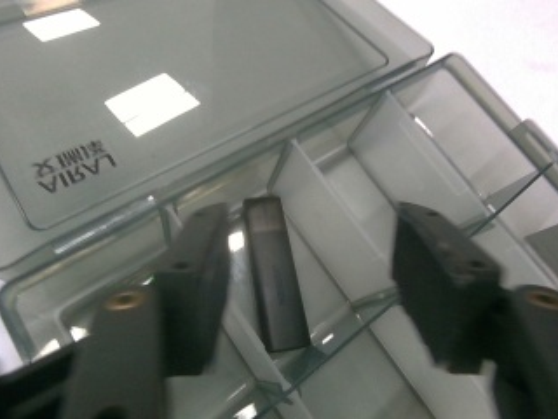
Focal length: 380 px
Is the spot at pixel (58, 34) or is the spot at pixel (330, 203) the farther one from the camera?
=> The spot at pixel (58, 34) is the farther one.
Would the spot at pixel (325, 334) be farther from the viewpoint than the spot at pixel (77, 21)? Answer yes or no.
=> no
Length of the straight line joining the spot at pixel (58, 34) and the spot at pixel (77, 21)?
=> Roughly 11mm in a straight line.
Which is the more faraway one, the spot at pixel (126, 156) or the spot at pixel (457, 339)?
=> That's the spot at pixel (126, 156).
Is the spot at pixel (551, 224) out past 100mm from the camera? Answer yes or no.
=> yes
